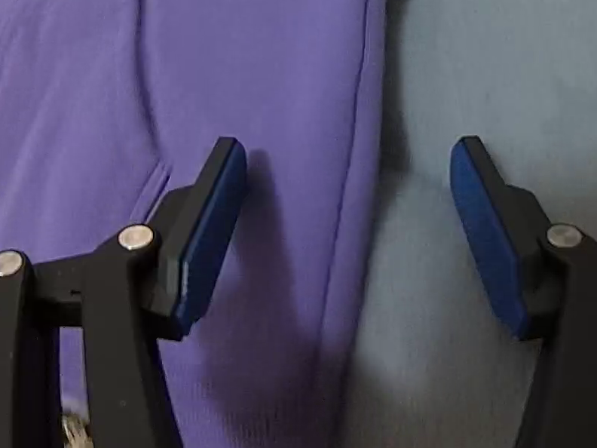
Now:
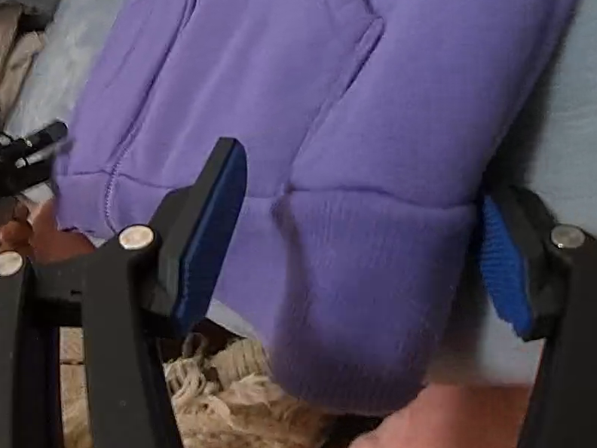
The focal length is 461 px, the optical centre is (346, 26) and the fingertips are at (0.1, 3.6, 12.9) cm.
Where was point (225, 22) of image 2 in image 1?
[26, 109]
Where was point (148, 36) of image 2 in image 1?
out of view
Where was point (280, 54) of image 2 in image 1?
[74, 177]
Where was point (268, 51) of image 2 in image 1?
[64, 168]
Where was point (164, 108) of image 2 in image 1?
out of view
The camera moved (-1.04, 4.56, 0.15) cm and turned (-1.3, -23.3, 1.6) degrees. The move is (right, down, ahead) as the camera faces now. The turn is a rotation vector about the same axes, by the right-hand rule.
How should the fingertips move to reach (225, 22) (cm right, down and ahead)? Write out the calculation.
In image 1: (26, 109)
Lens distortion: too large to triangulate
Estimated depth ≈ 24.8 cm
Right of the camera ≈ -6.7 cm
Down from the camera ≈ -0.2 cm
Offset = (right, down, depth) − fingertips = (-6.7, -0.2, 24.8) − (0.1, 3.6, 12.9) = (-6.8, -3.8, 11.9) cm
Between the fingers? no
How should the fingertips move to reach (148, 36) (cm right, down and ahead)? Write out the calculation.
In image 1: out of view, so can't triangulate
Estimated depth ≈ 33.4 cm
Right of the camera ≈ -15.3 cm
Down from the camera ≈ 0.8 cm
Offset = (right, down, depth) − fingertips = (-15.3, 0.8, 33.4) − (0.1, 3.6, 12.9) = (-15.4, -2.8, 20.5) cm
Between the fingers? no
